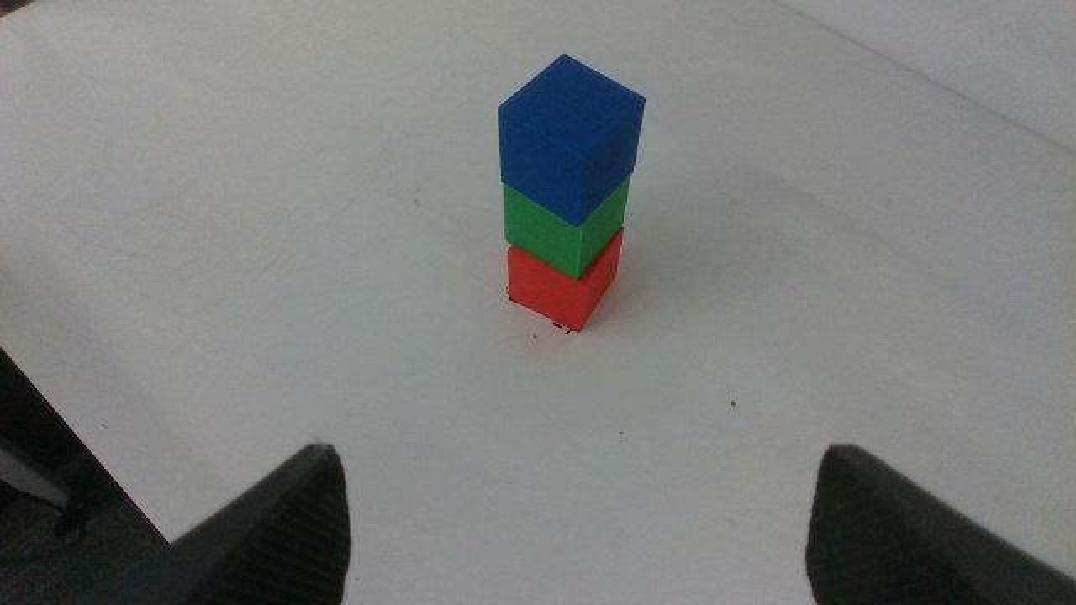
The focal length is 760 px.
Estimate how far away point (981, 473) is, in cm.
42.3
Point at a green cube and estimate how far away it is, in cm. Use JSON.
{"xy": [565, 244], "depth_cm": 39.9}
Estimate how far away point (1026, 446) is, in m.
0.432
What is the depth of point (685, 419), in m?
0.436
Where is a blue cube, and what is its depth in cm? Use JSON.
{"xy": [569, 118], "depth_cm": 34.3}
